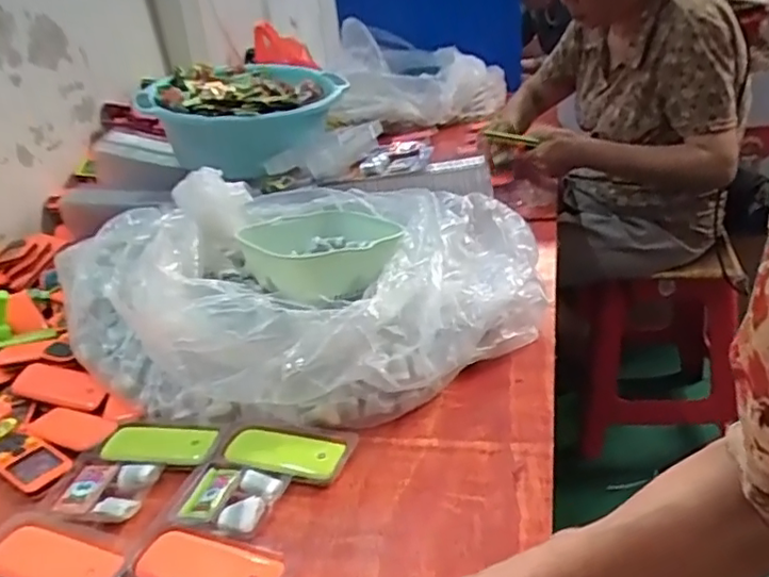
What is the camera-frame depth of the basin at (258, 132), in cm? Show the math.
Edge pixels: (137, 111), (348, 82)
Physical size parallel to the image plane ≈ 34.5 cm
Apparent size = √((348 - 137)² + (111 - 82)²) = 213 px
Focal length ≈ 640 px
Depth = focal length × physical size / apparent size = 640 × 34.5 / 213 = 103.7 cm
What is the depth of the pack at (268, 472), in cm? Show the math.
Edge pixels: (177, 524), (324, 430)
Physical size parallel to the image plane ≈ 14.6 cm
Apparent size = √((324 - 177)² + (524 - 430)²) = 174 px
Depth = focal length × physical size / apparent size = 640 × 14.6 / 174 = 53.7 cm
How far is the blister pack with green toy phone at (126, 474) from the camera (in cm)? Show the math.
Edge pixels: (52, 510), (219, 432)
Physical size parallel to the image plane ≈ 16.4 cm
Apparent size = √((219 - 52)² + (510 - 432)²) = 184 px
Depth = focal length × physical size / apparent size = 640 × 16.4 / 184 = 57.0 cm
